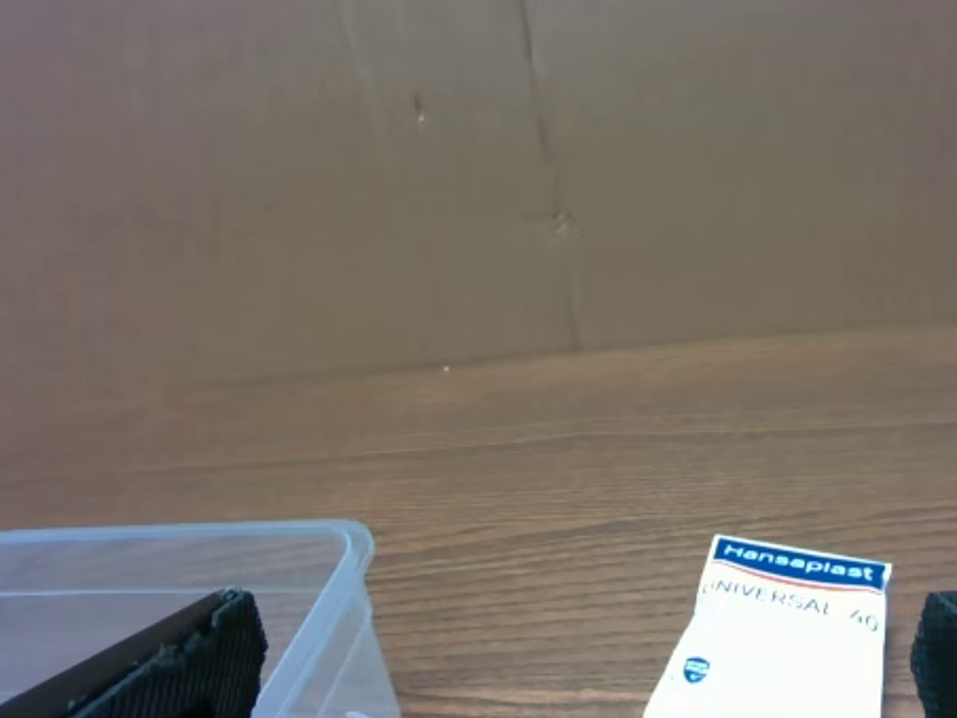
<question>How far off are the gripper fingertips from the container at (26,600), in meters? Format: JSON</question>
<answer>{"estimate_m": 0.35}</answer>
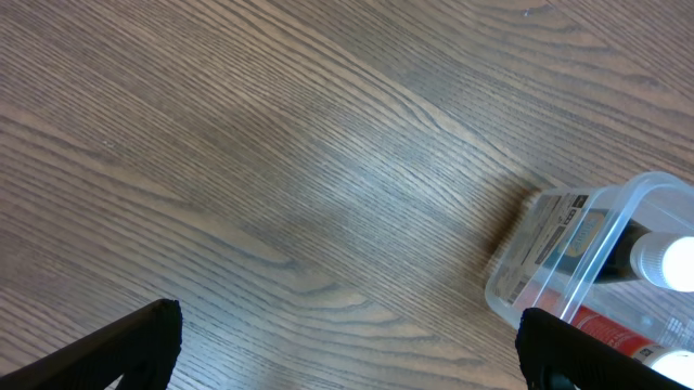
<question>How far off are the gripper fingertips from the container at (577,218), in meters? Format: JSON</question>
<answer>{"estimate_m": 0.20}</answer>
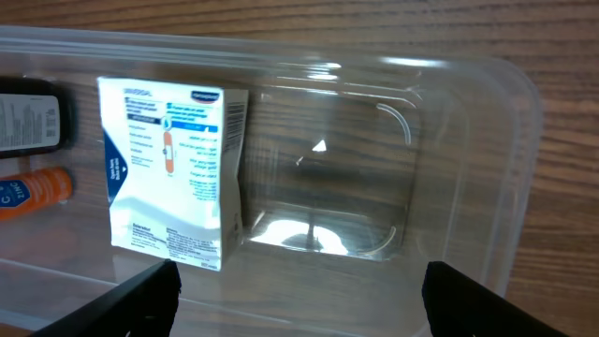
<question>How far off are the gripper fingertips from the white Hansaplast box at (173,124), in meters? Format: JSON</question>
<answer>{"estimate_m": 0.11}</answer>
